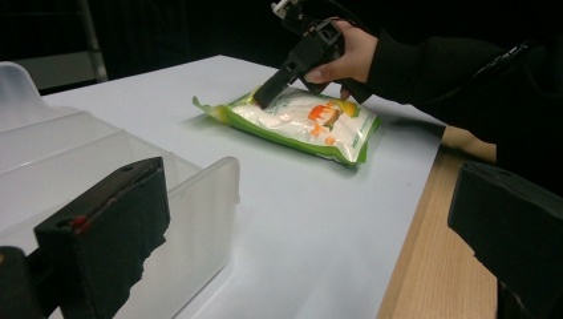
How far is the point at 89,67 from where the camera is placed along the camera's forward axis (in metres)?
1.60

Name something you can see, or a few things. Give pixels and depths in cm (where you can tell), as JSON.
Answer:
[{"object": "clear container", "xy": [100, 165]}, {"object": "packet", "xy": [312, 122], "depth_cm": 33.3}]

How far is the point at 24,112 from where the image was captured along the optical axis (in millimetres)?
247

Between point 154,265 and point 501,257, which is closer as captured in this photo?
point 501,257

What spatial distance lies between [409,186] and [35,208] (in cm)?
30.1

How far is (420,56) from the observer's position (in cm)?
34.0

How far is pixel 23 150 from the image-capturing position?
20.4cm

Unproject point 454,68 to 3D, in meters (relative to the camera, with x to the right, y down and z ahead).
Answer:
(0.195, -0.103, 0.323)

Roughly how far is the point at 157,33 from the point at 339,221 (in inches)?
82.14

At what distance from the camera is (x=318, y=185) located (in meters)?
0.28

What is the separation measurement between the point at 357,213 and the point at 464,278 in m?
0.09

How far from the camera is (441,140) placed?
0.38 metres

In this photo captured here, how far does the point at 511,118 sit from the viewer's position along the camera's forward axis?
31.0 cm

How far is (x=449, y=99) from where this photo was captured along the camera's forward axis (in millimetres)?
332

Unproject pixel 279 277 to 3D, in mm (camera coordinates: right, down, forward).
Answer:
(-1, 77, 190)

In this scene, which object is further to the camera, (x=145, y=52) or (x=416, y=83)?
(x=145, y=52)

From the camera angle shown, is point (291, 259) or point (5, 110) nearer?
point (291, 259)

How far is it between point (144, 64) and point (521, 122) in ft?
7.71
